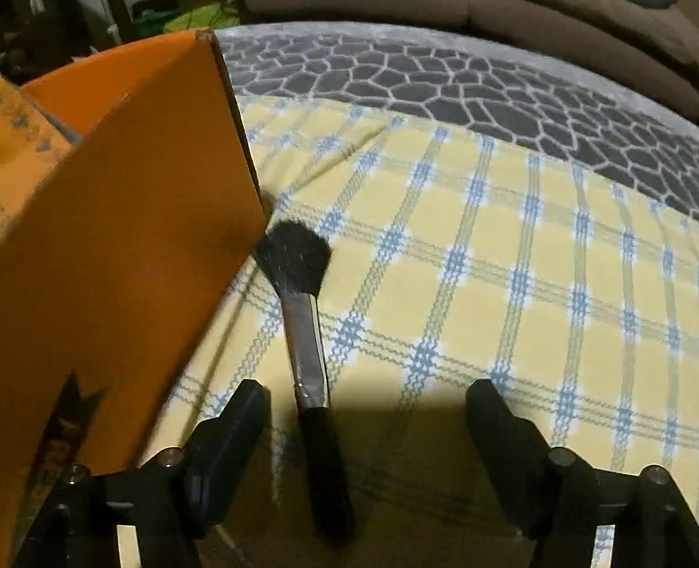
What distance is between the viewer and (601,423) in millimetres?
103

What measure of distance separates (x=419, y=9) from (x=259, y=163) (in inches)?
28.31

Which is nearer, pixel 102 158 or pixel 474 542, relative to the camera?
pixel 102 158

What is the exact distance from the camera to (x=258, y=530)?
0.096m

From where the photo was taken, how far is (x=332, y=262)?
151mm

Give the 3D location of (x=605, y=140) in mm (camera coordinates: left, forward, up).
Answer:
(-185, 198, 107)

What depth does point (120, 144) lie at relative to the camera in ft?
0.228

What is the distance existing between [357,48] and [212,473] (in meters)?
0.341

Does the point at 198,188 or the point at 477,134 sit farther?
the point at 477,134

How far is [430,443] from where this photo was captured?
0.359ft

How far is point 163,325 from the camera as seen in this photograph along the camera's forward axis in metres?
0.107

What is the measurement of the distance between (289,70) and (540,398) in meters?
0.297

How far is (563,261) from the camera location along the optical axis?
0.469 ft

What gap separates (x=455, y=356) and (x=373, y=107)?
17.3 cm

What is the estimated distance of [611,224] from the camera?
152 mm

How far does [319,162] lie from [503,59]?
0.234 meters

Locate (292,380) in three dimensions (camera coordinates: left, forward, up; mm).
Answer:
(21, 124, -35)

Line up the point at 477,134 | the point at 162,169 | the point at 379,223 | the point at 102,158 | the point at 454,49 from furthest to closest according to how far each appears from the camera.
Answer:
the point at 454,49, the point at 477,134, the point at 379,223, the point at 162,169, the point at 102,158

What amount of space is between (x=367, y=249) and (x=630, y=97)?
33.9 cm

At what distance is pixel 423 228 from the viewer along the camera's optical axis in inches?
6.20

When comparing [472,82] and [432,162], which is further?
[472,82]

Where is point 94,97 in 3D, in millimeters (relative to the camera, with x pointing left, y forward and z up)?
(126, 125, 92)

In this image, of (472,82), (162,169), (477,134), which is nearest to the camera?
(162,169)
